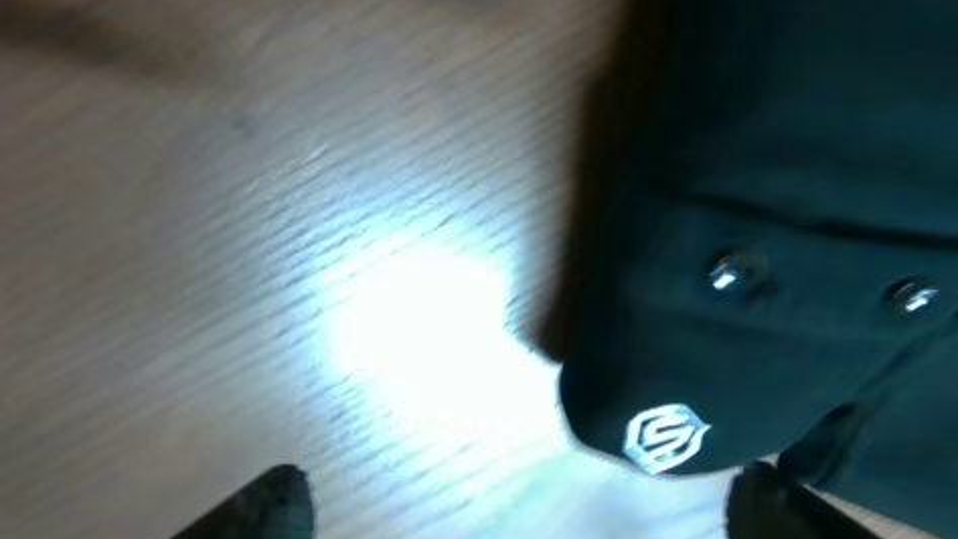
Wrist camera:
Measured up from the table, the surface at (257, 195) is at 0.0 in.
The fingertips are 3.8 in off the table.
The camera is 6.6 in above the table.
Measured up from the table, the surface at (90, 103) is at 0.0 in.
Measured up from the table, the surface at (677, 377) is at 1.8 in.
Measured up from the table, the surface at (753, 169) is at 1.8 in.
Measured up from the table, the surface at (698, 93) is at 1.4 in.
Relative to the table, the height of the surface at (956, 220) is 2.3 in.
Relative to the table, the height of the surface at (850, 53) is 1.9 in.
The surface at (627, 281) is 1.5 in above the table.
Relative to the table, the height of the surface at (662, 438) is 1.8 in.
